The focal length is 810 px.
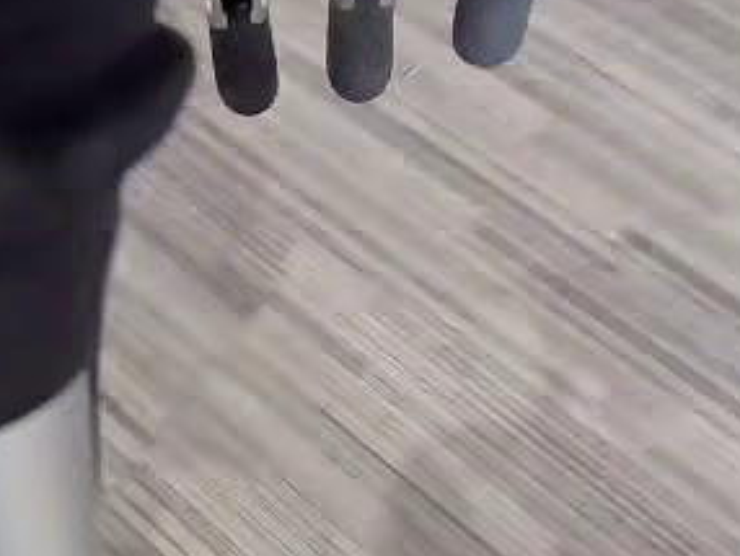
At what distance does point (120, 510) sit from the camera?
552 mm

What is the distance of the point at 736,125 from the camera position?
0.666 metres

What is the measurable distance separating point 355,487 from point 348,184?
219mm

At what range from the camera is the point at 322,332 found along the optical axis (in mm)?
598

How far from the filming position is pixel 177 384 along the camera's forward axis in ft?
1.892

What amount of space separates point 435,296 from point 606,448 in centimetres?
14.7

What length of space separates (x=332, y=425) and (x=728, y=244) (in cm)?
30.8

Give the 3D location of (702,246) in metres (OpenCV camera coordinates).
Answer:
(0.229, -0.024, 0.642)

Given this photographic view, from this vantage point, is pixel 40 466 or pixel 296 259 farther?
pixel 296 259

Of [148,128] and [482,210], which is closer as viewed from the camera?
[148,128]

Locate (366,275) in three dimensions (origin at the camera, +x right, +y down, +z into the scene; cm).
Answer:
(-0.4, -0.2, 61.1)

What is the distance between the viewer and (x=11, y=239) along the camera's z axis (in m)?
0.063

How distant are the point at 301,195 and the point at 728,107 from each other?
0.321 m

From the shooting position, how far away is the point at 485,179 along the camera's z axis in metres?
0.638

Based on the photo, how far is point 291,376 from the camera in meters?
0.588

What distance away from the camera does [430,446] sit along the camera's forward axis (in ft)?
1.926

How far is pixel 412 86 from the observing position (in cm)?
65.1

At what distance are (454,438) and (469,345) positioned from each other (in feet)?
0.216

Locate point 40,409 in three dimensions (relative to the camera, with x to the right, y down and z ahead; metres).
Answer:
(-0.032, 0.013, 0.076)

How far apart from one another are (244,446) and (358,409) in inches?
3.29

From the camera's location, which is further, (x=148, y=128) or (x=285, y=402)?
(x=285, y=402)
